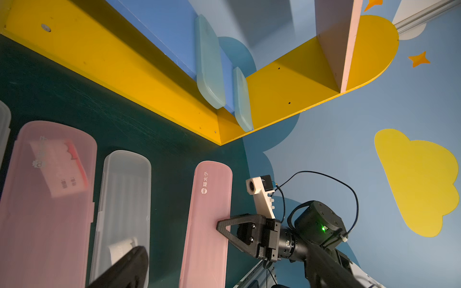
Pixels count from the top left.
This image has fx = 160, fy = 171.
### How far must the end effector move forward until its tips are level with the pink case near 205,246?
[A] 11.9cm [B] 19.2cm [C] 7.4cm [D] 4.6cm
[A] 11.9cm

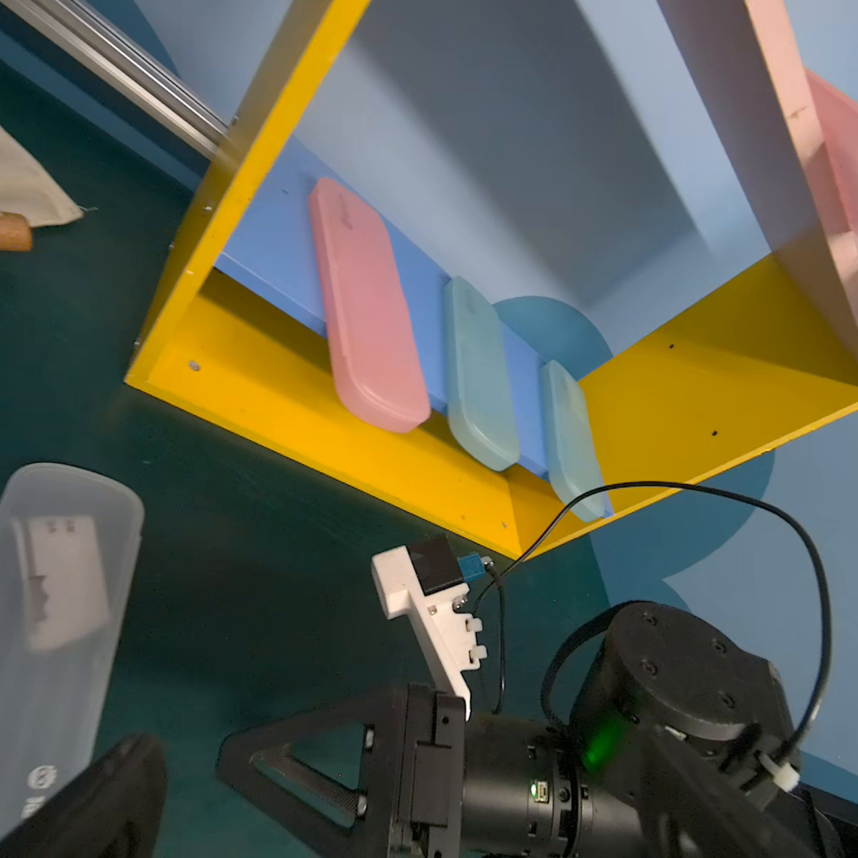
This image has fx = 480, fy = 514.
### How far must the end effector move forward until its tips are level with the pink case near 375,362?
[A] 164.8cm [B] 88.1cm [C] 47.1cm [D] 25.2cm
[D] 25.2cm

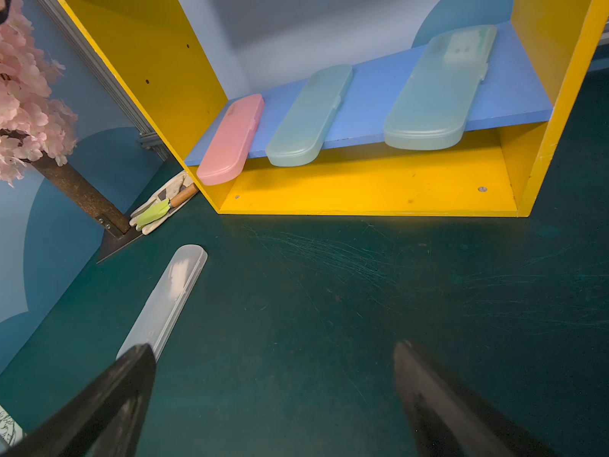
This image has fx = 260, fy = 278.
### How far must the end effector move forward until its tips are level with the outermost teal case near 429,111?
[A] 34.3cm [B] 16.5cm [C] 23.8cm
[C] 23.8cm

